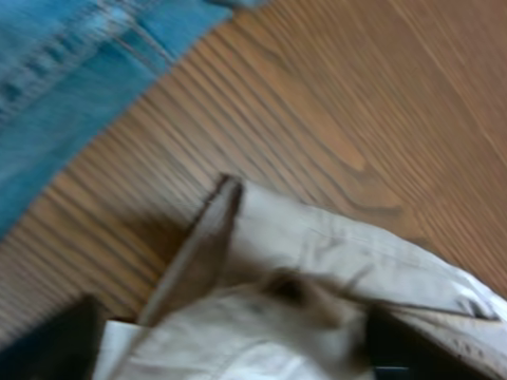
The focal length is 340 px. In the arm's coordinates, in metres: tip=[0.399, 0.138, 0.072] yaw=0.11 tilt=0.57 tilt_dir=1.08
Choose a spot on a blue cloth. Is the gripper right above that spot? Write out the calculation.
Blue cloth: at (22, 72)
Spot straight below the gripper: (176, 259)
Offset right in the image ≈ -0.058 m
Offset up in the image ≈ 0.071 m
Image right, in the arm's axes = (cos(yaw), sin(yaw)) = (cos(0.11), sin(0.11)) = (0.994, 0.110)
Image up, in the arm's axes = (-sin(yaw), cos(yaw)) = (-0.110, 0.994)
Move = offset right * image right + offset up * image up = -0.058 * (0.994, 0.110) + 0.071 * (-0.110, 0.994) = (-0.065, 0.064) m
Target = tip + move = (0.399, 0.138) + (-0.065, 0.064) = (0.334, 0.202) m
Length of the move = sqrt((-0.065)^2 + 0.064^2) = 0.091 m
Lined up (within 0.02 m)? 0.091 >= 0.02, so no
